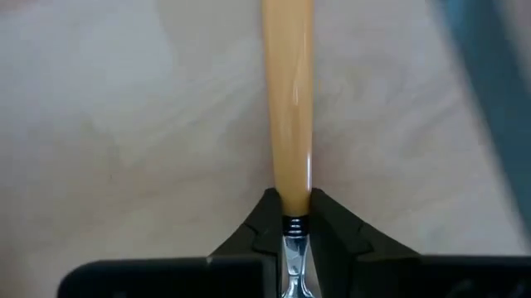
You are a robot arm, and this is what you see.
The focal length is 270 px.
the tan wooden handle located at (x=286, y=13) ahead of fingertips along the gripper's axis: 5 mm
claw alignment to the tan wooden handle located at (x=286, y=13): 4 mm to the left and 69 mm up
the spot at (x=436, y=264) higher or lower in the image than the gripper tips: lower
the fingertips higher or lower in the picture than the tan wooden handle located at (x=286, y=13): lower
